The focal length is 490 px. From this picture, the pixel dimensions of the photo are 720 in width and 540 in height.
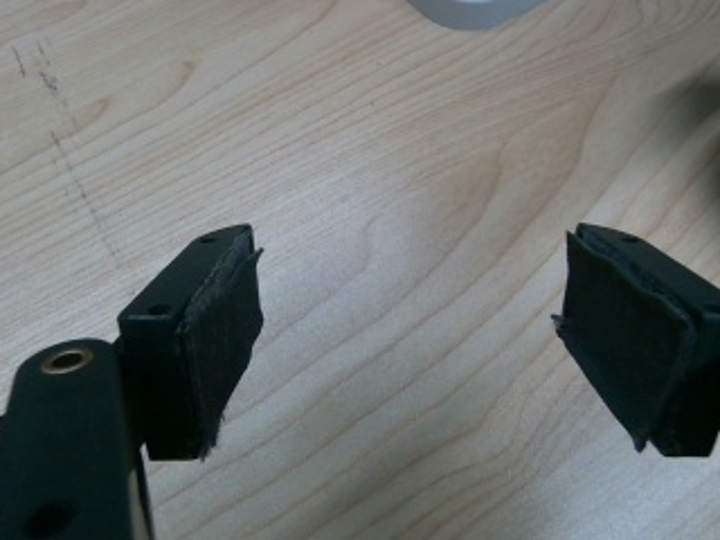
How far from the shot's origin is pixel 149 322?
2.76 inches

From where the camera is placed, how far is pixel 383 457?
12.2 cm

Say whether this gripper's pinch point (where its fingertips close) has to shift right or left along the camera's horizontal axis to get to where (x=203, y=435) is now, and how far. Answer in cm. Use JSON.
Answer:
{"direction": "left", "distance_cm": 3.4}

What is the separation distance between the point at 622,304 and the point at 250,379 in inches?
3.65

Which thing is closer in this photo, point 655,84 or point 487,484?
point 487,484

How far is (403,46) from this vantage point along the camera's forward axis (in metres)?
0.185

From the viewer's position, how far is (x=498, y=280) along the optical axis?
0.142 m

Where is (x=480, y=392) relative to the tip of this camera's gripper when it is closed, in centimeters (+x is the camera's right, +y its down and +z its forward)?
(2.3, 3.7, 2.1)

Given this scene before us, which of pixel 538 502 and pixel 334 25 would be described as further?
pixel 334 25

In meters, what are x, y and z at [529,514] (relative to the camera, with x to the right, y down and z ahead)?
(0.041, 0.059, 0.115)

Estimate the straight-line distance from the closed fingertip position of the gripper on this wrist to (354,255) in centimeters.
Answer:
4.1

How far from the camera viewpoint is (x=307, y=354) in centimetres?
13.5

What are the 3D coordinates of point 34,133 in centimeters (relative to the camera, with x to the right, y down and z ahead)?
(-11.2, -4.7, 17.3)

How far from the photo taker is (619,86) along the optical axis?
0.173 m

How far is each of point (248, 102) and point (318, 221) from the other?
0.057 metres

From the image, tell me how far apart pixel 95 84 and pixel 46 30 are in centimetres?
3.9

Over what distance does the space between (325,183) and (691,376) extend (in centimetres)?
11.6

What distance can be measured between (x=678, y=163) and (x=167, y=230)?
0.167 metres

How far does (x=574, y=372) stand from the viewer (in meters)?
0.129

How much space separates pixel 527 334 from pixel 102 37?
192mm

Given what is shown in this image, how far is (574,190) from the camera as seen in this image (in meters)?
0.154

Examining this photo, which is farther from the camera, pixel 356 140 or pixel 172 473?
pixel 356 140

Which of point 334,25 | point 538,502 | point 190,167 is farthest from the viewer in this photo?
point 334,25

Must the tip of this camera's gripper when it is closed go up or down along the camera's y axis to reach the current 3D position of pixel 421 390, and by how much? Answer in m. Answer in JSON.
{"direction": "down", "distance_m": 0.037}

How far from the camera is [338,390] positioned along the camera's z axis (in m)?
0.130

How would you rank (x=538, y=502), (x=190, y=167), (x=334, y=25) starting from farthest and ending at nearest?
(x=334, y=25) > (x=190, y=167) > (x=538, y=502)

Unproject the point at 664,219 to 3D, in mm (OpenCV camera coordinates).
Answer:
(96, -16, 149)
